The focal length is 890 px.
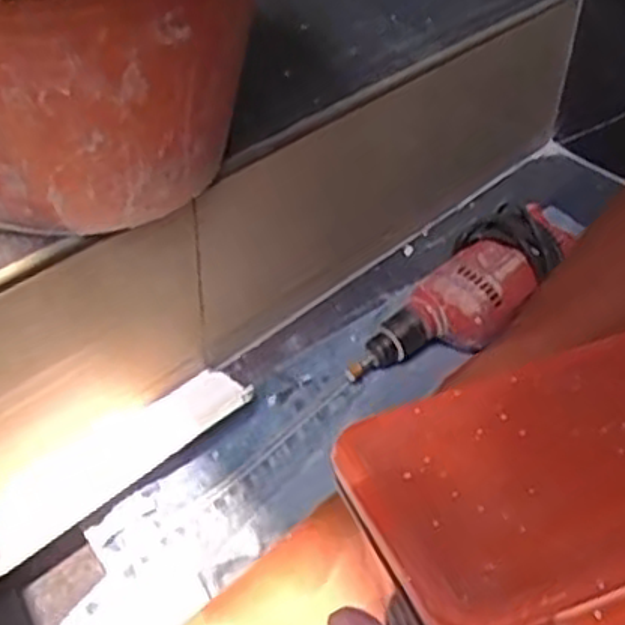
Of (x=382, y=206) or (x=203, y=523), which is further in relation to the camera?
(x=382, y=206)

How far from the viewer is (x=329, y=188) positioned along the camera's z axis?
2.507 ft

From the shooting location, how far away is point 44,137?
0.502 metres

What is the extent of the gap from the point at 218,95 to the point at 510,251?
0.314m

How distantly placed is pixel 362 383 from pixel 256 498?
0.426 ft

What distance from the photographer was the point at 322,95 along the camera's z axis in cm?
69.8

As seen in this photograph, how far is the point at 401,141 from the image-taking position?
31.69 inches

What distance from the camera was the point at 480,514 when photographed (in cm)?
21.2

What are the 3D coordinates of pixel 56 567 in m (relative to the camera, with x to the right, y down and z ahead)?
(-0.170, 0.167, 0.629)

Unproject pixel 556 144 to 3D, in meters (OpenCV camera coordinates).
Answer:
(0.287, -0.196, 1.013)

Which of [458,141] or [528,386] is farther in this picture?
[458,141]

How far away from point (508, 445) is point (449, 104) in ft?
2.093

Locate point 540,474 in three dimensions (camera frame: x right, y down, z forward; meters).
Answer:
(0.056, 0.038, 0.221)

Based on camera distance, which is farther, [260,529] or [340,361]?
[340,361]

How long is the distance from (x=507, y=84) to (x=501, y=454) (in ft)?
2.338

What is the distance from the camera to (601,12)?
929 millimetres

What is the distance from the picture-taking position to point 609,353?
0.865 ft

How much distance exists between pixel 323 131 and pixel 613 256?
352 mm

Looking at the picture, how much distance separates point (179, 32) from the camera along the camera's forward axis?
18.95 inches

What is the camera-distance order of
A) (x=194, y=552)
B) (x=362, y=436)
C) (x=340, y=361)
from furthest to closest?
(x=340, y=361) > (x=194, y=552) > (x=362, y=436)

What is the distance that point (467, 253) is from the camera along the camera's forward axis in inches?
29.84

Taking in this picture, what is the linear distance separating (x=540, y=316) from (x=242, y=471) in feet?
1.094

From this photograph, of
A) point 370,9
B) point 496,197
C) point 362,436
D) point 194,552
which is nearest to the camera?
point 362,436
